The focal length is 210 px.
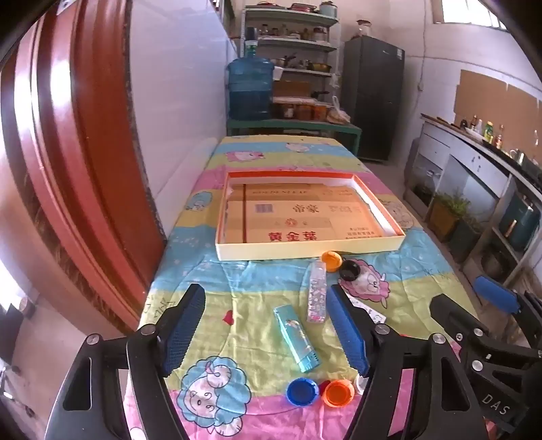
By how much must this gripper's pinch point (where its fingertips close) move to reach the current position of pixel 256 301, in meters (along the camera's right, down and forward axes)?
(-0.013, 0.049, 0.112)

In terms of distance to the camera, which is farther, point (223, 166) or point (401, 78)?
point (401, 78)

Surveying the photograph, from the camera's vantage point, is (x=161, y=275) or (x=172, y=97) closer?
(x=161, y=275)

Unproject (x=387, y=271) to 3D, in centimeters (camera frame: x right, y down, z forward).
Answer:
(18.3, 6.1, 27.9)

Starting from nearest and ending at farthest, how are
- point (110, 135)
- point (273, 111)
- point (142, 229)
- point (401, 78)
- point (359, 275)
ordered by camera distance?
1. point (110, 135)
2. point (142, 229)
3. point (359, 275)
4. point (273, 111)
5. point (401, 78)

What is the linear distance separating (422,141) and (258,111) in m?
1.239

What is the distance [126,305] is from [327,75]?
239.6 centimetres

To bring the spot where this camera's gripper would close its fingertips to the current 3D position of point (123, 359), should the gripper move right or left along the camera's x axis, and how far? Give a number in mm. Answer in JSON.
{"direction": "left", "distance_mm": 54}

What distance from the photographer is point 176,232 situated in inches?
13.05

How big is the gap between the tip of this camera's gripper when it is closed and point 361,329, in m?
0.070

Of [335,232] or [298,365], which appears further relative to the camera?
[335,232]

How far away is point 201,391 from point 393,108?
8.600ft

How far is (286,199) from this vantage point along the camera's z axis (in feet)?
1.351

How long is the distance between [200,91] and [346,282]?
0.589m

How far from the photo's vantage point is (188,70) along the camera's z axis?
1.137ft

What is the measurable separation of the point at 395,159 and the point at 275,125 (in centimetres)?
185.7

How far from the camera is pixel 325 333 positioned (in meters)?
0.210

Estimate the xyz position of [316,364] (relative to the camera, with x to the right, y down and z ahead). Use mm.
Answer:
(50, 135, 177)

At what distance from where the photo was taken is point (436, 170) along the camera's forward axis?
1.160 meters

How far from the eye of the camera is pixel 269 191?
0.435 metres

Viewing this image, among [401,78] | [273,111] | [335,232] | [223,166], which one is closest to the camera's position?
[335,232]

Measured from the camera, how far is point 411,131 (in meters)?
1.745

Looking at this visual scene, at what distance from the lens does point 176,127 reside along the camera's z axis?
0.336m

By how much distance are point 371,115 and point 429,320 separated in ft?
7.456

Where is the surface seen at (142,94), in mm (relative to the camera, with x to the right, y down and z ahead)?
(-165, -181, 194)

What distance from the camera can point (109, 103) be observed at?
13.8 centimetres

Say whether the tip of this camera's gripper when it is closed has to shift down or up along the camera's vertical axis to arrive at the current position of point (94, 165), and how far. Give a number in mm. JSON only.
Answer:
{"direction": "up", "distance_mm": 100}
